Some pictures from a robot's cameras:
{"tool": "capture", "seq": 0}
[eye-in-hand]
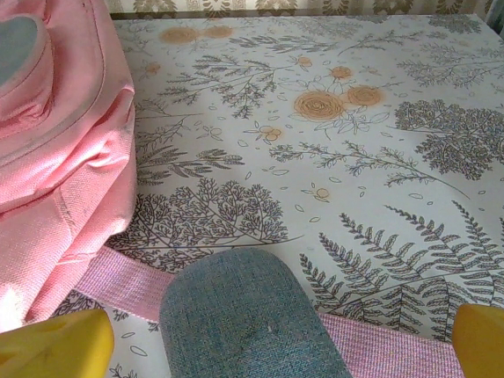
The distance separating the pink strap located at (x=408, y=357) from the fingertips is 3.6 inches.
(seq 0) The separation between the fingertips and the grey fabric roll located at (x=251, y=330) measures 1.5 inches.
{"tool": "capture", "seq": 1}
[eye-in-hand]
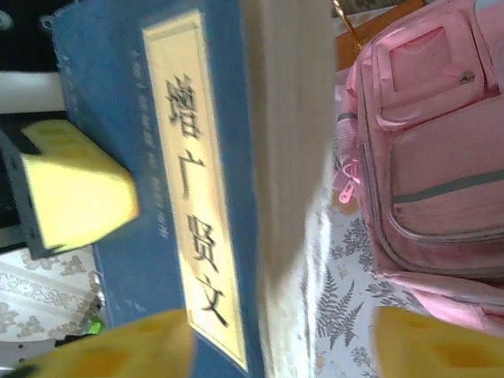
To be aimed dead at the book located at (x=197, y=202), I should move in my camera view up.
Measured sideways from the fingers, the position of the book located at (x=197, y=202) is 0.9 inches left.
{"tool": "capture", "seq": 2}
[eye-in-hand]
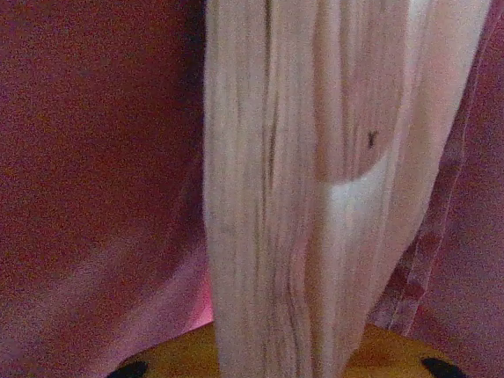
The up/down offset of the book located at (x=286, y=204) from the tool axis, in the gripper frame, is 1.8 inches up.
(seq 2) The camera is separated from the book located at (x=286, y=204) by 2.2 inches.
